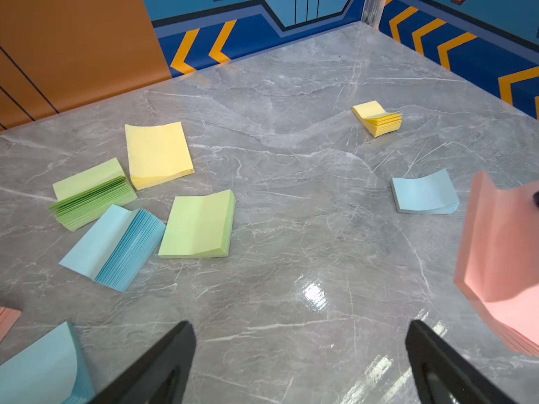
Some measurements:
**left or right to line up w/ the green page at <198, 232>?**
Left

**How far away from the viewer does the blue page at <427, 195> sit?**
Approx. 32.5 cm

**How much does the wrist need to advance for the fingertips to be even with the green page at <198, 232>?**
Approx. 16.6 cm

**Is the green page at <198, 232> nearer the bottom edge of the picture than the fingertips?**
No

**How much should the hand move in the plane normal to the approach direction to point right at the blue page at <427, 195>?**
17.6 cm right, then 5.1 cm down

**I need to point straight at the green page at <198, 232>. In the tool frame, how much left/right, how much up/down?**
12.3 cm left, then 6.5 cm down

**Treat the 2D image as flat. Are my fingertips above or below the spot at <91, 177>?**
Below

